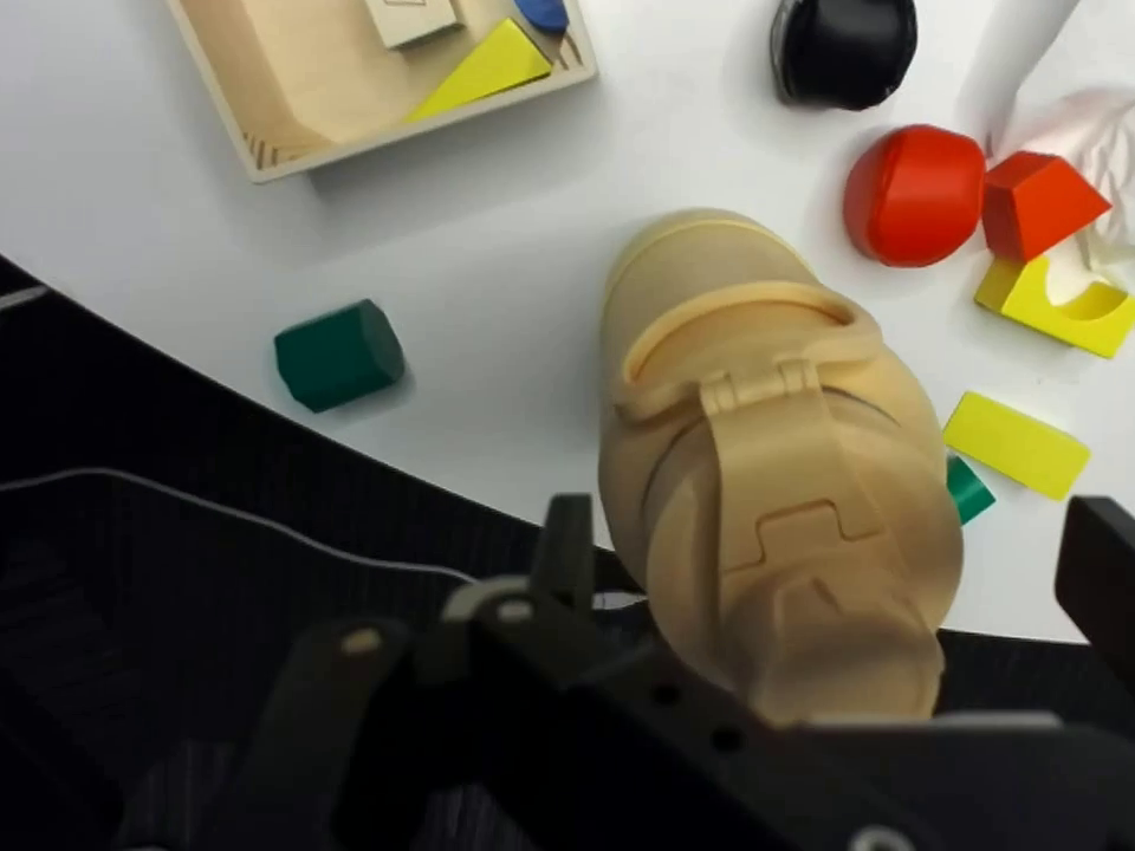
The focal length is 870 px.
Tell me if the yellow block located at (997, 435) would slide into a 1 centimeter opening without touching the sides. No
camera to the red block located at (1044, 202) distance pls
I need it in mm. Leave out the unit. 356
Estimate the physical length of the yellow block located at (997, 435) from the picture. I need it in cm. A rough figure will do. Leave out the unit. 6
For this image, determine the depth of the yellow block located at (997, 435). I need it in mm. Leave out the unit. 427
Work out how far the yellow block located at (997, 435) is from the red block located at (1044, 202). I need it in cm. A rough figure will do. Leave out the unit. 12
